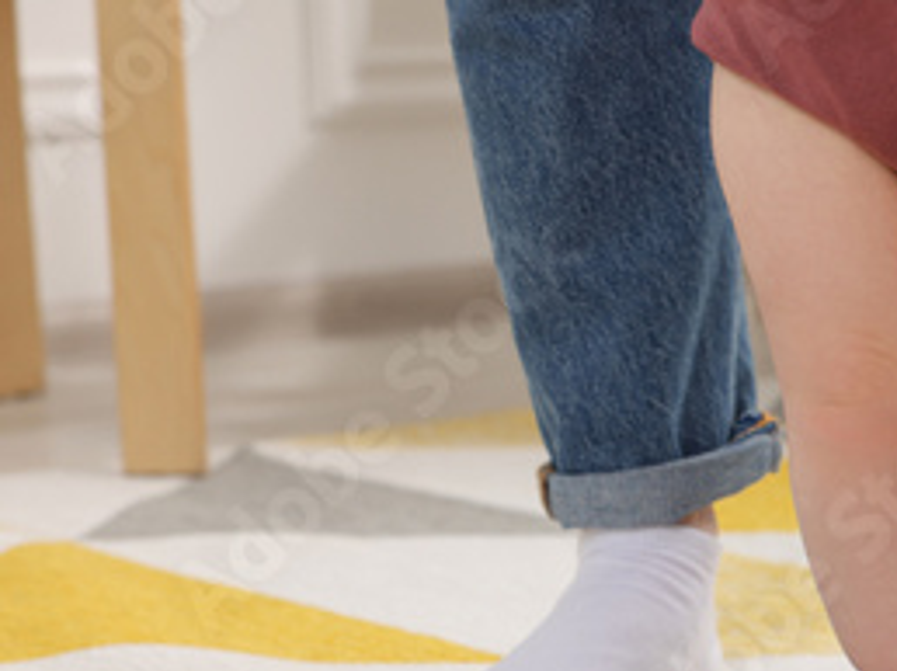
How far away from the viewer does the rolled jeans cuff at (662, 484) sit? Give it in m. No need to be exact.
1.6 metres.

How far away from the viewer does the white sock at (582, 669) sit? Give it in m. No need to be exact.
1.5 metres.

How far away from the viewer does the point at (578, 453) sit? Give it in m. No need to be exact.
1.6 metres.

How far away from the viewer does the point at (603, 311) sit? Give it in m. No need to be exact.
1.6 metres.

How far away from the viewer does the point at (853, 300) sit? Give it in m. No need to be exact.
1.4 metres.

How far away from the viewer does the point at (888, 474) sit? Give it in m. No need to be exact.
1.4 metres.

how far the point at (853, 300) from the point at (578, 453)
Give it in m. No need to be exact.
0.3 metres.

